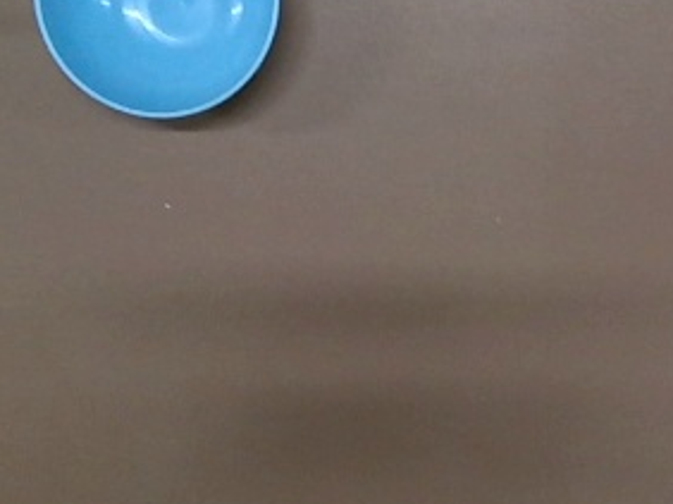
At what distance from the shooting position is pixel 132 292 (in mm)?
608

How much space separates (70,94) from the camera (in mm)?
589

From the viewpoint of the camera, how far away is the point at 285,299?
59.9cm

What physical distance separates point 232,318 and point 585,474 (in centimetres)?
25.1

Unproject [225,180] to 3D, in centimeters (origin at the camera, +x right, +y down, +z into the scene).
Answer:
(-6.7, -4.5, 58.9)

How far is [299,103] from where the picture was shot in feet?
1.889

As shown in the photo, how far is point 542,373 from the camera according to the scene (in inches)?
23.28

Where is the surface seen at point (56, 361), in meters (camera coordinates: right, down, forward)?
(-0.176, 0.069, 0.621)

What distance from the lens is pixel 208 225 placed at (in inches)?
23.43

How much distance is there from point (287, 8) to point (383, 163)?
11.1 cm

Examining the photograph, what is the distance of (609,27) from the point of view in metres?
0.548

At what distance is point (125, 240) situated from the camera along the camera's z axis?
60.2 centimetres

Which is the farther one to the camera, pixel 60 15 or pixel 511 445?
pixel 511 445

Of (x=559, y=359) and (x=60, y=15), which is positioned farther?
(x=559, y=359)

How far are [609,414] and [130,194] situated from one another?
33.7 centimetres

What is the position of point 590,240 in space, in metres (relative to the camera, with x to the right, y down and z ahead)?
(0.161, -0.008, 0.573)

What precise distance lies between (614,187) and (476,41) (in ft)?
0.414

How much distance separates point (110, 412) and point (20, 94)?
208 mm

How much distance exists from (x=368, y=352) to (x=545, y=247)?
5.18 inches

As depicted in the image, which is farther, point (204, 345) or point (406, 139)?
point (204, 345)

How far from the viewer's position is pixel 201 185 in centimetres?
59.1
